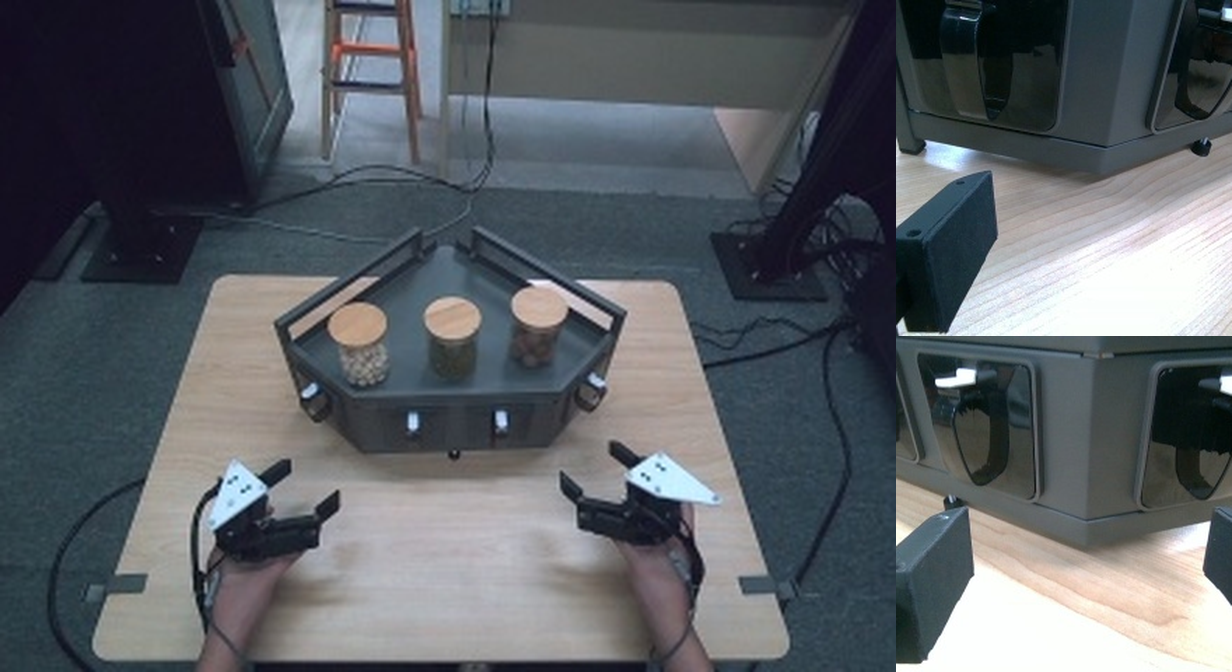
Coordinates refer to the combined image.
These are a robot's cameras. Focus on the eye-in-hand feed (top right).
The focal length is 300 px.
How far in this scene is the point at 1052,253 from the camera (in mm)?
153

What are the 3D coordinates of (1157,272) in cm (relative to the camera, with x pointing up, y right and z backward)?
(-5.3, 4.7, -15.0)

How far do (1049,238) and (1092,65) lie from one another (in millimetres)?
90

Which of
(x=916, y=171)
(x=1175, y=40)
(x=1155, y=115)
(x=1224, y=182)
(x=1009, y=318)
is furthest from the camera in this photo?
(x=1224, y=182)

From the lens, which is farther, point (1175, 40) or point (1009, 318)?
point (1175, 40)

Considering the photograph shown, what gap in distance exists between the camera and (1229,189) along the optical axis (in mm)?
210

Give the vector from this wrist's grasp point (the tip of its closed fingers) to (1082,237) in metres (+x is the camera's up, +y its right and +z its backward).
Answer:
(-0.030, -0.010, -0.052)

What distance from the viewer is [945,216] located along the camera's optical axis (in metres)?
0.073

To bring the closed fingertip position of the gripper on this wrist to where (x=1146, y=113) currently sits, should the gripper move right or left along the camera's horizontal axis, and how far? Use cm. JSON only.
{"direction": "right", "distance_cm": 2.6}

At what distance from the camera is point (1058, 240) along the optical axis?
16.0 centimetres

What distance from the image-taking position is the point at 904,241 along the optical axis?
0.064m

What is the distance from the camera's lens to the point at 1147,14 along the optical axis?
0.434 feet

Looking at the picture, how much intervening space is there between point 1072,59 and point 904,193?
0.116 m

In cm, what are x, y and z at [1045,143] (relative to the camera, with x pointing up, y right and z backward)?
(1.4, -1.0, -17.4)

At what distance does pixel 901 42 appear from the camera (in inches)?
6.26

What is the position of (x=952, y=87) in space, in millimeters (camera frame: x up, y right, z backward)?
(35, -48, -137)

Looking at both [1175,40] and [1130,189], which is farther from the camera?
[1130,189]

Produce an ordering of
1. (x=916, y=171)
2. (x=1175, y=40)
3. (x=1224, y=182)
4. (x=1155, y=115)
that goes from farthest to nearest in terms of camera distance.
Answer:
(x=1224, y=182) > (x=916, y=171) > (x=1155, y=115) > (x=1175, y=40)

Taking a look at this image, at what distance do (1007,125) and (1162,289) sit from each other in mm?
115

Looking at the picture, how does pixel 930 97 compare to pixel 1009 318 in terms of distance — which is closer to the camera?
pixel 1009 318

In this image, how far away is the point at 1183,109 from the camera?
0.179 meters

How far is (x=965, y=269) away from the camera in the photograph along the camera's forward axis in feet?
0.265

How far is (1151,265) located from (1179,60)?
0.355 ft

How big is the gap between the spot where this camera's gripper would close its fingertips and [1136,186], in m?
0.093

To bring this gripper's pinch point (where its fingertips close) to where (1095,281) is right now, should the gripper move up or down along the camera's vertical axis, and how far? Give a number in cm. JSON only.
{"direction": "down", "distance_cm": 4.7}

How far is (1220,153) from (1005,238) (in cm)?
19.3

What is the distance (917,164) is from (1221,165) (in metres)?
0.219
